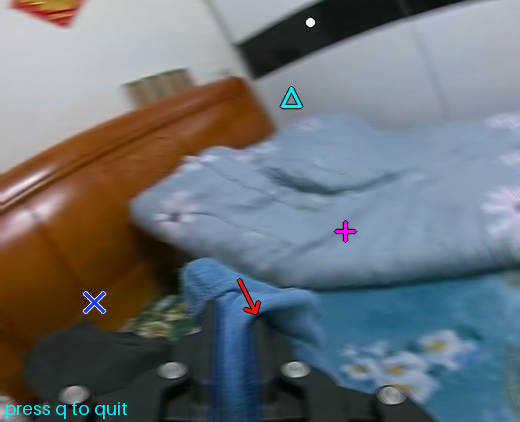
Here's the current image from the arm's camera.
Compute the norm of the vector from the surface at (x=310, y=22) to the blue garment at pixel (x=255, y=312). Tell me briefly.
Close to 186.2 centimeters.
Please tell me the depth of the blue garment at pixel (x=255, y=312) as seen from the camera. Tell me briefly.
Roughly 10.9 centimeters.
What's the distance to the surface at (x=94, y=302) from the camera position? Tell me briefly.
It's roughly 86.5 centimeters from the lens.
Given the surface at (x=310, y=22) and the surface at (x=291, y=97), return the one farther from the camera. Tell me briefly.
The surface at (x=291, y=97) is the more distant one.
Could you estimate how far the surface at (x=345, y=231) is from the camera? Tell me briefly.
Approximately 76.1 centimeters.
